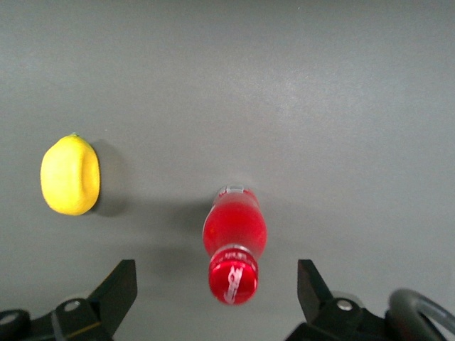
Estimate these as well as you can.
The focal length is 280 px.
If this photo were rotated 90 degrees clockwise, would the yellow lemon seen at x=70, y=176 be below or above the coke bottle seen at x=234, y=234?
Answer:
above
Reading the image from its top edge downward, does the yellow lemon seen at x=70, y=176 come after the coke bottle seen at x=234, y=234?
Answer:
no
